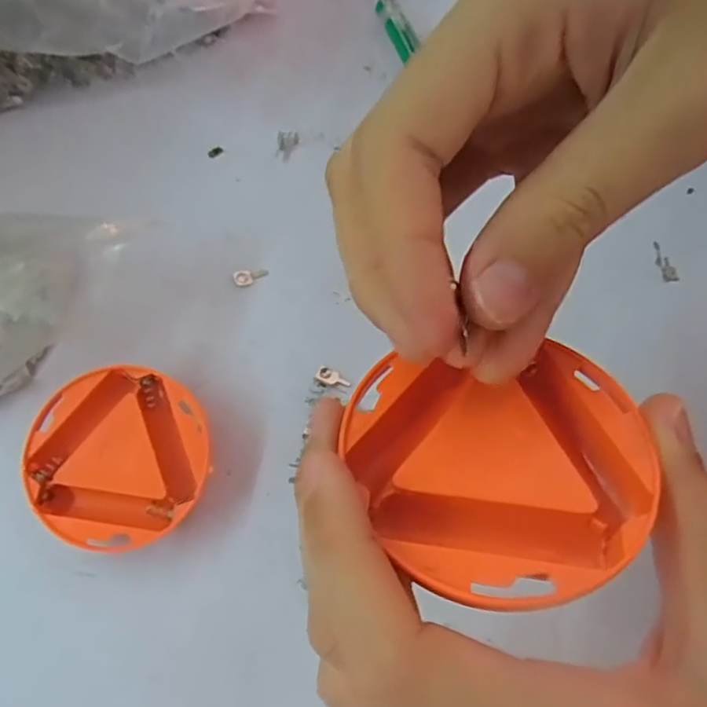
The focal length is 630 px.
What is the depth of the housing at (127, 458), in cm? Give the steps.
Opposite edges: (21, 458), (211, 458)
Actual size ≈ 7.0 cm
Apparent size = 211 - 21 = 190 px
Depth = focal length × actual size / apparent size = 630 × 7.0 / 190 = 23.2 cm
